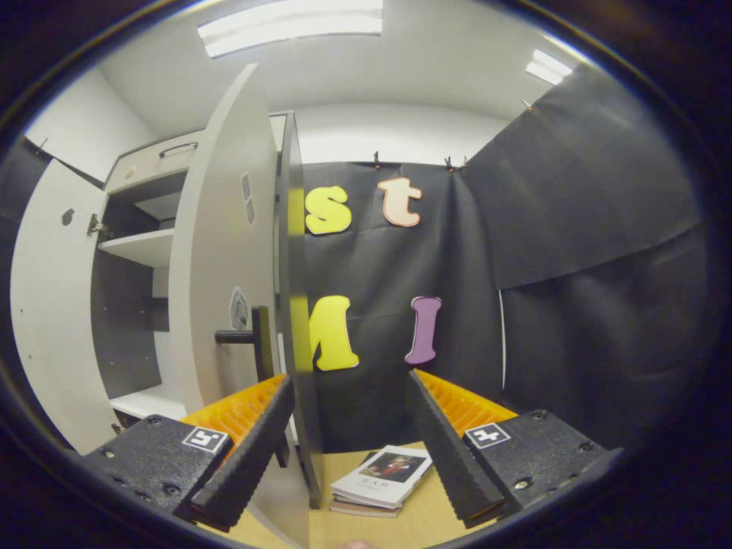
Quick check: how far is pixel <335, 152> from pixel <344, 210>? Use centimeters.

46.7 centimeters

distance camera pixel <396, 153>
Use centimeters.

119.8 centimeters

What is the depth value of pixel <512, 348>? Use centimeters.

83.3 centimeters

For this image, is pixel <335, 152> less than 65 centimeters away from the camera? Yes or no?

no

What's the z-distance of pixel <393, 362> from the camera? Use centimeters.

87.1 centimeters

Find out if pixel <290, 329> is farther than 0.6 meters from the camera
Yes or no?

no

